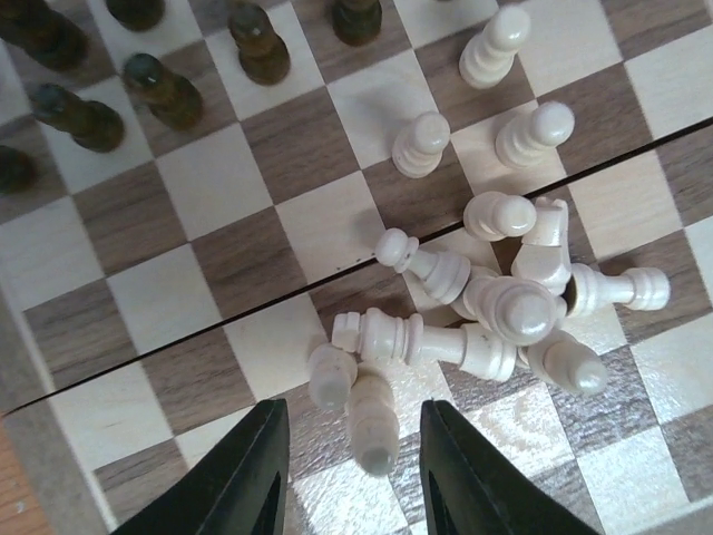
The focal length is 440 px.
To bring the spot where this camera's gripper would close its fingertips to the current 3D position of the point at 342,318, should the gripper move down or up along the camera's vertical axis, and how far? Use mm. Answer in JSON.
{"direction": "up", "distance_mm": 20}

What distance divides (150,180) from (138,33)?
4.8 centimetres

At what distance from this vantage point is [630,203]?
5.59 inches

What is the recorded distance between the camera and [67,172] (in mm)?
143

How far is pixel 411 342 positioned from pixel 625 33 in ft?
0.397

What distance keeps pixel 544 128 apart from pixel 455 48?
0.046 meters

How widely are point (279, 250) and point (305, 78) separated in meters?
0.056

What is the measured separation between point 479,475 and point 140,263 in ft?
0.409

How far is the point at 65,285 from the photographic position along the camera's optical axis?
144 millimetres

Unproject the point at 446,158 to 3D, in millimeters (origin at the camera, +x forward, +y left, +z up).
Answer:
(141, -30, 36)

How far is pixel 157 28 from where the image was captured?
14.1 centimetres

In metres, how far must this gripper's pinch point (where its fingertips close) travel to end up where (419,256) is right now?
0.055

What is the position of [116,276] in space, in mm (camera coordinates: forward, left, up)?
(144, 78, -2)

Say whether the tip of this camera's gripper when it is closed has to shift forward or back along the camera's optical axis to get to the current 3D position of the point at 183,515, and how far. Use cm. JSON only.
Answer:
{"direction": "back", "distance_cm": 4.3}

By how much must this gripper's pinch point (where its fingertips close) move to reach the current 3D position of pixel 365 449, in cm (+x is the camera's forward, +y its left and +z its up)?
(1.0, -0.3, -0.9)

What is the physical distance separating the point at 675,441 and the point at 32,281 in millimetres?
224

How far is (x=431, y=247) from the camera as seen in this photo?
0.143 m

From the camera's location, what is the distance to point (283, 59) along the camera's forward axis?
134mm

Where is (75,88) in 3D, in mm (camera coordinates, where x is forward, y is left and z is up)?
(142, 91, 60)

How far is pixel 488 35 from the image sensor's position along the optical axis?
11.9 cm

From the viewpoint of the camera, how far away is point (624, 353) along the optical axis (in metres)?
0.145

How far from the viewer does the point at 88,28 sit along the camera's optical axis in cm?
14.1
